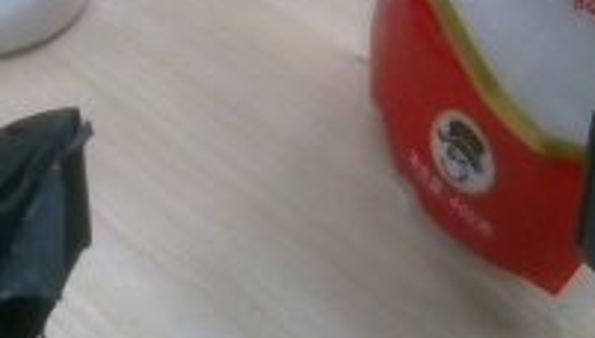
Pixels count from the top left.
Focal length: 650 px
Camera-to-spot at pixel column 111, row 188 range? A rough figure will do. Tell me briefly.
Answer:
Estimated at 19 centimetres.
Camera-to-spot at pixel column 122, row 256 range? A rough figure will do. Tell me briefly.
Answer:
Estimated at 18 centimetres.
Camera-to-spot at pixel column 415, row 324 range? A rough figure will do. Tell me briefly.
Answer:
Estimated at 18 centimetres.
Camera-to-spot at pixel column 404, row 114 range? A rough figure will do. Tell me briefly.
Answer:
Estimated at 19 centimetres.
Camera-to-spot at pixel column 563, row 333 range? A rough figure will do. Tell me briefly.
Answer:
Estimated at 18 centimetres.
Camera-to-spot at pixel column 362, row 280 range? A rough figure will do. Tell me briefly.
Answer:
Estimated at 18 centimetres.
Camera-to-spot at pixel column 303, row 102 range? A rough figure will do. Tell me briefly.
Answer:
About 23 centimetres from the camera.
